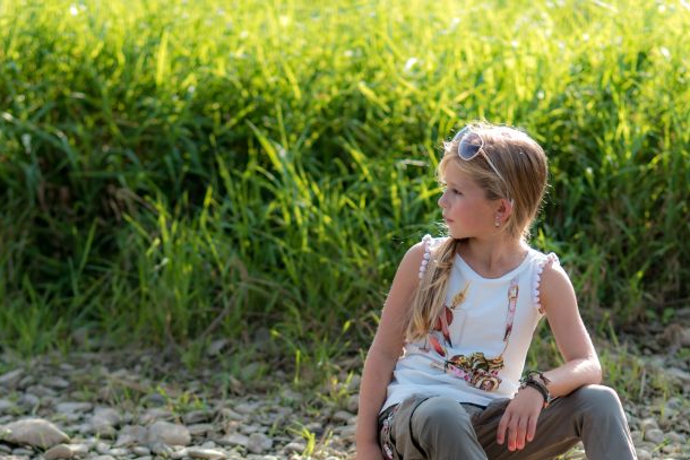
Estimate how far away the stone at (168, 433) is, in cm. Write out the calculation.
Edges: (146, 434), (190, 434)
Real span ≈ 14.8 cm
Span in pixels = 190 - 146 = 44 px
Focal length ≈ 3250 px
Depth = focal length · real span / span in pixels = 3250 · 14.8 / 44 = 1093.2 cm
